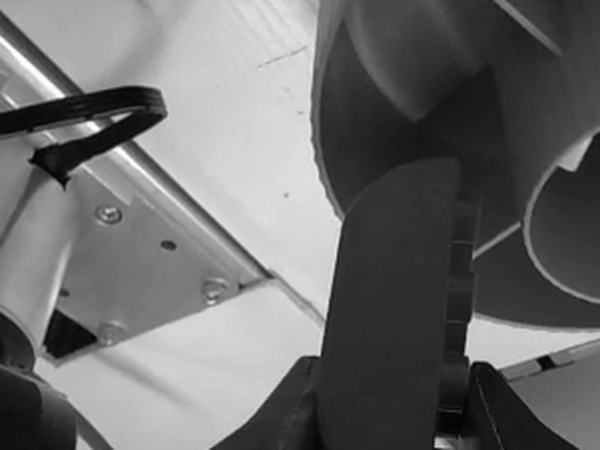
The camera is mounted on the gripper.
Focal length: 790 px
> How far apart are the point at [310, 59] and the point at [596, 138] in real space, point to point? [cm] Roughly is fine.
Best guess: 11 centimeters.
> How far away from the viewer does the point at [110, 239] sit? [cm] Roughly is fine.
That's 30 centimeters.
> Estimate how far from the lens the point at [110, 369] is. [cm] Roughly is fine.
Roughly 40 centimeters from the viewpoint.
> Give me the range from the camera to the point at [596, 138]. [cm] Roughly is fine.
I'd estimate 20 centimeters.
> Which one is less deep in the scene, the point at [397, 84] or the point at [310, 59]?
The point at [397, 84] is in front.
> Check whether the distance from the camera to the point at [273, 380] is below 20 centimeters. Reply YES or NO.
NO
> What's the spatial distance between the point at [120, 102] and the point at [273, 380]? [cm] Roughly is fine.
Somewhere around 22 centimeters.
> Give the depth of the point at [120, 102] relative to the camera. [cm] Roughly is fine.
It's roughly 22 centimeters from the lens.
